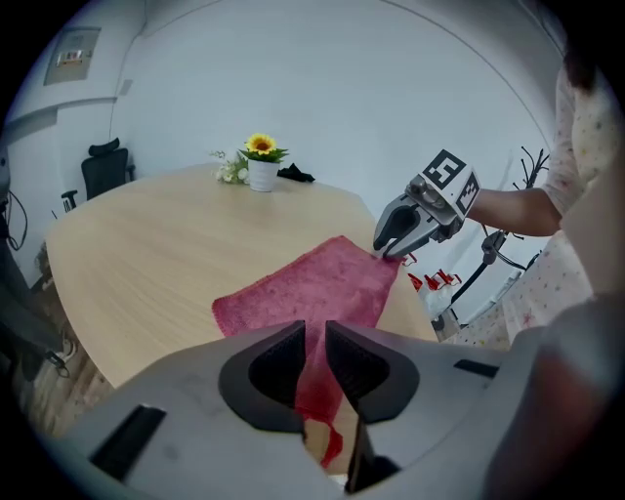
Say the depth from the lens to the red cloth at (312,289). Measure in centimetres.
18.5 centimetres
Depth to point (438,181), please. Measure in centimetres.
16.4 centimetres
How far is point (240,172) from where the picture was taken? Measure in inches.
17.9 inches
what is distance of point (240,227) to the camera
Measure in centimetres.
26.3 centimetres
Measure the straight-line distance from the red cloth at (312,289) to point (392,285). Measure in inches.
5.7 inches
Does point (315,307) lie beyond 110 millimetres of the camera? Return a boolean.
true
